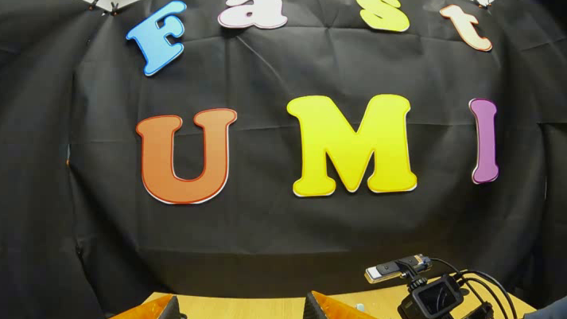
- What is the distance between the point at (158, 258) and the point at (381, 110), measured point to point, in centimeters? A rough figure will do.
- The distance is about 80 centimeters.
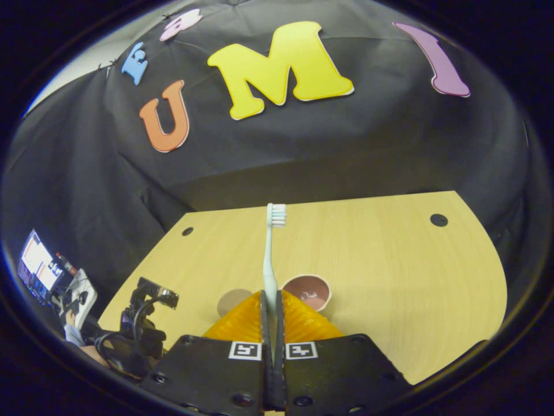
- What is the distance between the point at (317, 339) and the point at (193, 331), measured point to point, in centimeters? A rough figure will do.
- The distance is about 37 centimeters.
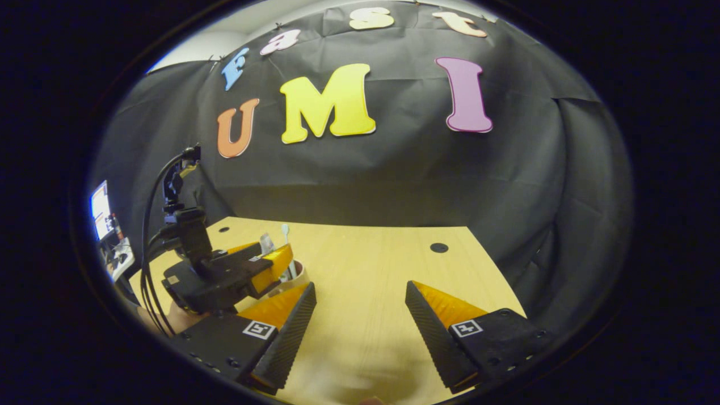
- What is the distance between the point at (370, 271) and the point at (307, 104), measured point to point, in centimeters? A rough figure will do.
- The distance is about 61 centimeters.
